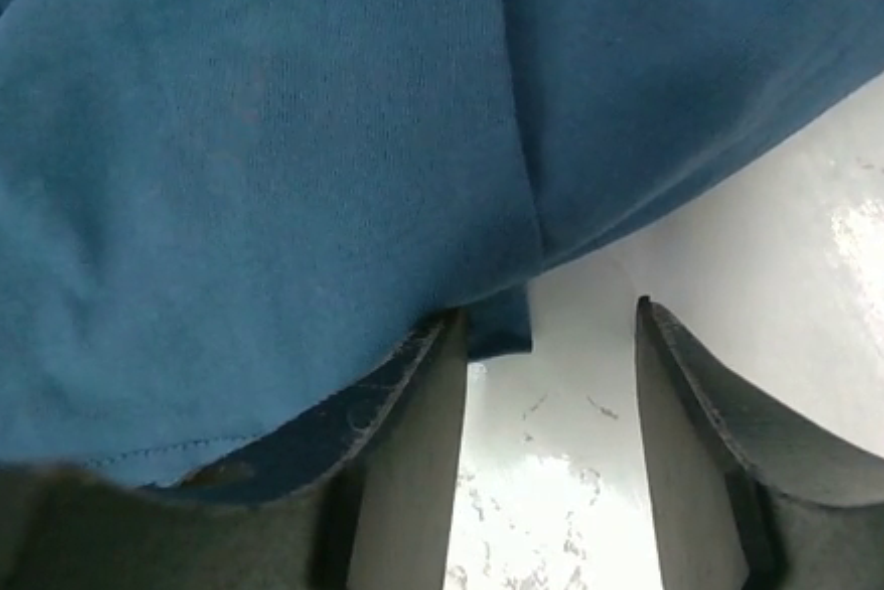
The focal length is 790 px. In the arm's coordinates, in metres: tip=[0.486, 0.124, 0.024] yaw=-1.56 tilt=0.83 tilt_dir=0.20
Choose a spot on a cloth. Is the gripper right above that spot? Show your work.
Cloth: at (325, 31)
Going straight down, the gripper lands at: (557, 316)
Error right in the picture ≈ -0.035 m
Error up in the picture ≈ 0.053 m
Picture right, in the arm's axes = (cos(yaw), sin(yaw)) = (cos(-1.56), sin(-1.56)) = (0.011, -1.000)
Picture up, in the arm's axes = (-sin(yaw), cos(yaw)) = (1.000, 0.011)
Move = error right × picture right + error up × picture up = -0.035 × (0.011, -1.000) + 0.053 × (1.000, 0.011) = (0.053, 0.036) m
Goal = tip + move = (0.486, 0.124) + (0.053, 0.036) = (0.539, 0.160) m
Distance to move = √(0.053² + 0.036²) = 0.064 m
Lined up (within 0.02 m)? 0.064 ≥ 0.02, so no
